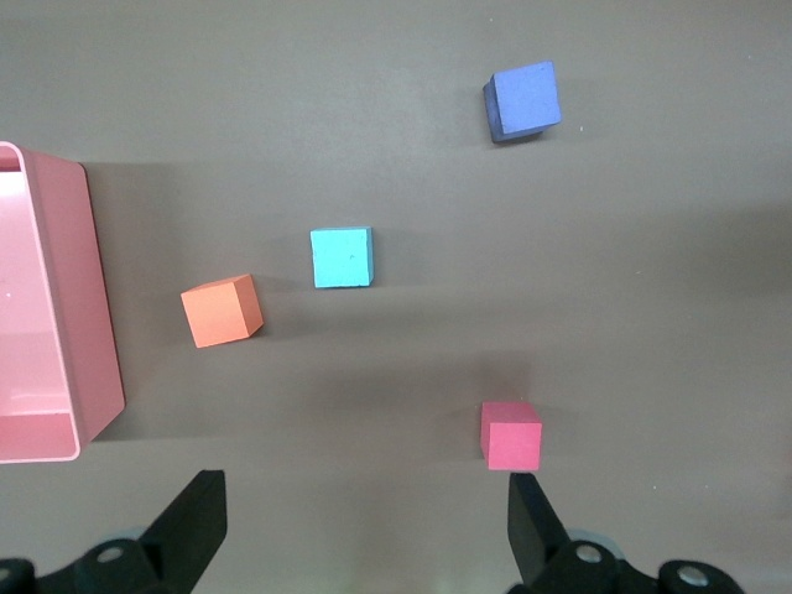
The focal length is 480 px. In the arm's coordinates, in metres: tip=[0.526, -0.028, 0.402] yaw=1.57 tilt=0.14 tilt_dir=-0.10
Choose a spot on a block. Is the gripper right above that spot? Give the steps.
Block: pixel (220, 308)
Where the gripper would land: (396, 276)
Error right in the image ≈ -0.185 m
Error up in the image ≈ -0.021 m
Image right, in the arm's axes = (cos(yaw), sin(yaw)) = (cos(1.57), sin(1.57)) = (0.001, 1.000)
Image up, in the arm's axes = (-sin(yaw), cos(yaw)) = (-1.000, 0.001)
Move = error right × image right + error up × image up = -0.185 × (0.001, 1.000) + (-0.021) × (-1.000, 0.001) = (0.021, -0.185) m
Goal = tip + move = (0.526, -0.028) + (0.021, -0.185) = (0.547, -0.213) m
Distance to move = √(0.021² + (-0.185)²) = 0.186 m
Lined up (within 0.02 m)? 0.186 ≥ 0.02, so no
